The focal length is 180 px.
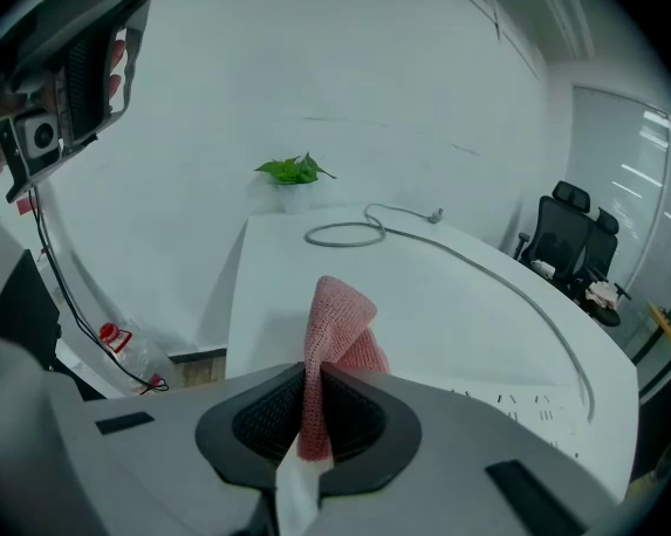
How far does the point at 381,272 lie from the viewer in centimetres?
28.0

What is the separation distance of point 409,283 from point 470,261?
176 mm

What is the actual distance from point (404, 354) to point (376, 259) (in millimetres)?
188

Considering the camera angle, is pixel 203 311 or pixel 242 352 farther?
pixel 203 311

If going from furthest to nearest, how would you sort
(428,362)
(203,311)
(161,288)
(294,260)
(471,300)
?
(203,311)
(161,288)
(294,260)
(471,300)
(428,362)

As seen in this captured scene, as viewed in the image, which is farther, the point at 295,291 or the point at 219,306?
the point at 219,306

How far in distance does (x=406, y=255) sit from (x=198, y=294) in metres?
0.797

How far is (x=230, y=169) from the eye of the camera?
485 mm

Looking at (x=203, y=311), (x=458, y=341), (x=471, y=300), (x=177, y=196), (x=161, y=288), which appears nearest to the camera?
(x=458, y=341)

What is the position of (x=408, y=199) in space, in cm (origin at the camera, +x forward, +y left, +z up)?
(78.9, -34.2, 32.1)

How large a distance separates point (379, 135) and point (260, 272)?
68.6cm

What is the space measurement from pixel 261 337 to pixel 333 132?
670mm

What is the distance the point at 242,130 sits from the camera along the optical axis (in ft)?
1.457

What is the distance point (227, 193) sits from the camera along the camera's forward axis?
0.518 metres

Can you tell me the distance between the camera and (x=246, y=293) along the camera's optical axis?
0.223 m

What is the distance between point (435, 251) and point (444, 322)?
212mm

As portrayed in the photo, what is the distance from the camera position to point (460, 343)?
0.537ft

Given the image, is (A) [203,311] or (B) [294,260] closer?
(B) [294,260]

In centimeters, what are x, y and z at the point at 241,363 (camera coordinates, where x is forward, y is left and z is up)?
(13.7, 8.5, -8.7)

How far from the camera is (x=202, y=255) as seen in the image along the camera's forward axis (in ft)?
1.883

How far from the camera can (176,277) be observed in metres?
0.564

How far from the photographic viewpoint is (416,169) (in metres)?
0.725

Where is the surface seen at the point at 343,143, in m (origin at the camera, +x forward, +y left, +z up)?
(0.576, -0.036, 0.451)
